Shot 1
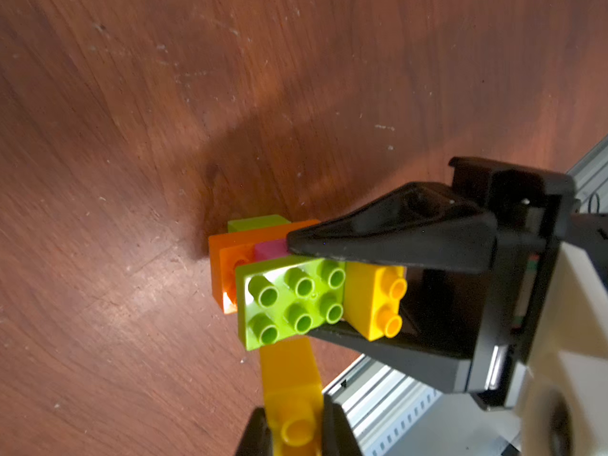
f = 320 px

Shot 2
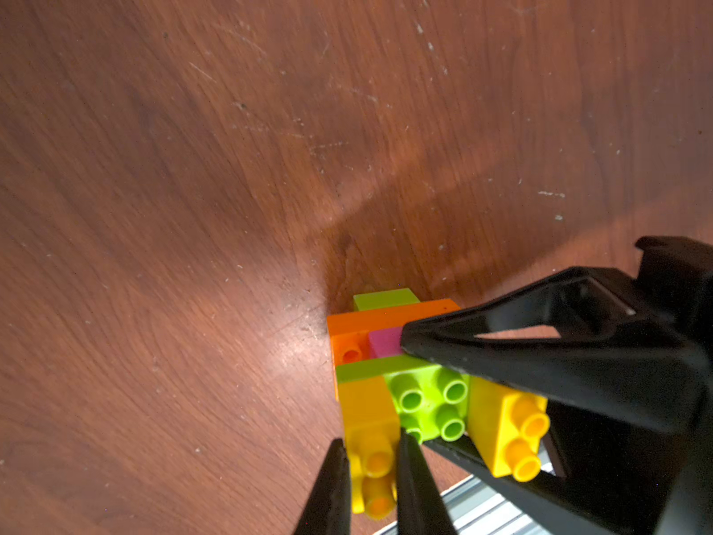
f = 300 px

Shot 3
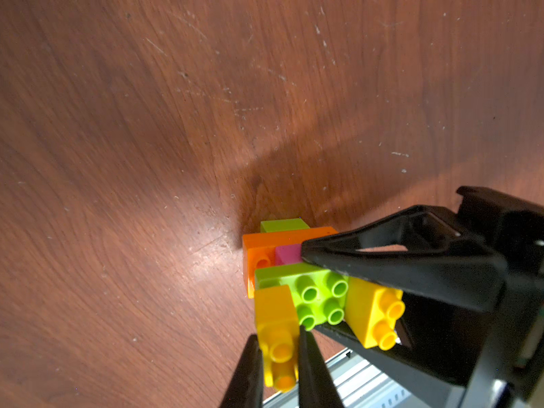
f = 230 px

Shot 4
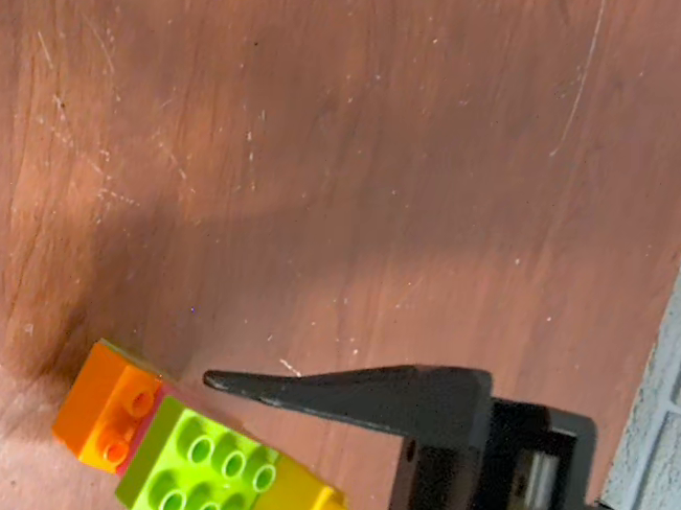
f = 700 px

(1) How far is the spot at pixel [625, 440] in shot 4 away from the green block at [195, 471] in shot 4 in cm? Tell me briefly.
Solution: Straight line: 62.6 cm.
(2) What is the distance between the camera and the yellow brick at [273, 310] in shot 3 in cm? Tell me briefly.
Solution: Close to 8.7 cm.
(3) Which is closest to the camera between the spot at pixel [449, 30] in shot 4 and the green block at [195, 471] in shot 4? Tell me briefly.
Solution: The green block at [195, 471] in shot 4 is closer.
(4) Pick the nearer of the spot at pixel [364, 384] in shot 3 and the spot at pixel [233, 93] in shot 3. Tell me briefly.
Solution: The spot at pixel [233, 93] in shot 3 is in front.
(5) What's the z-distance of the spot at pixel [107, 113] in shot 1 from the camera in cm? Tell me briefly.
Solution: 13.8 cm or so.
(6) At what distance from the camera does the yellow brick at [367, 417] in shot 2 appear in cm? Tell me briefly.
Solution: I'd estimate 8.5 cm.
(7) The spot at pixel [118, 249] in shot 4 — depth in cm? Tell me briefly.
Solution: 23.9 cm or so.
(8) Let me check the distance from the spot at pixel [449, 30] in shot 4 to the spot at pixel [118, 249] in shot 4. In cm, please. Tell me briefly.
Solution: approx 18.2 cm
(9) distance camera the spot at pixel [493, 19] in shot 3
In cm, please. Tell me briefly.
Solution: I'd estimate 16.3 cm.
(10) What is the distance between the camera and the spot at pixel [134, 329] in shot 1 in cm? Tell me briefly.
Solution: Somewhere near 17.7 cm.
